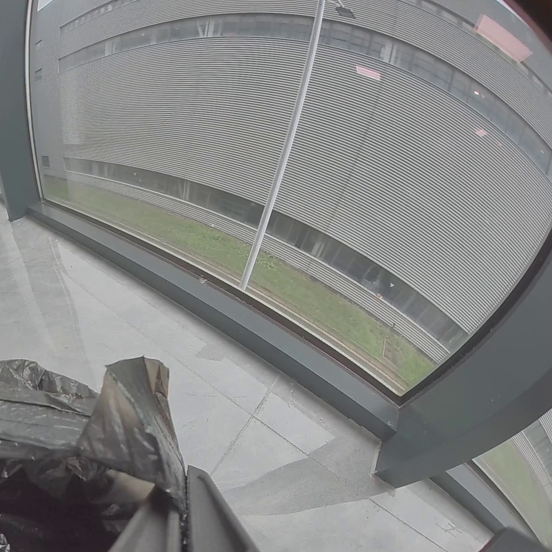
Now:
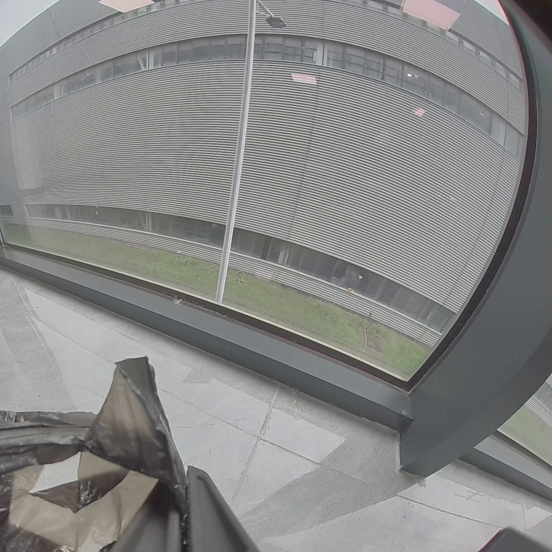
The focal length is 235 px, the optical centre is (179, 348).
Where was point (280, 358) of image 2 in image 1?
[285, 349]
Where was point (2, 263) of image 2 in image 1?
[39, 218]
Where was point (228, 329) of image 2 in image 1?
[244, 315]
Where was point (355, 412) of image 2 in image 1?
[344, 412]
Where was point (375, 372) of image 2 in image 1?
[371, 381]
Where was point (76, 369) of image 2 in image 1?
[102, 328]
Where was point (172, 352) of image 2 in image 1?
[190, 326]
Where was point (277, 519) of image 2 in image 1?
[253, 488]
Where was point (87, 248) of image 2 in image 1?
[125, 216]
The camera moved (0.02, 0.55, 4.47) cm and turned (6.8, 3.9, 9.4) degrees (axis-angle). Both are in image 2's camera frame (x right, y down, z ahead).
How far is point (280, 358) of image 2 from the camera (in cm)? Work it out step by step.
In image 1: (285, 349)
Lens distortion: too large to triangulate
Estimated depth: about 37.6 cm
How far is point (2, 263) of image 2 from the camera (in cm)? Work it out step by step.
In image 1: (39, 218)
Lens distortion: too large to triangulate
Estimated depth: about 71.0 cm
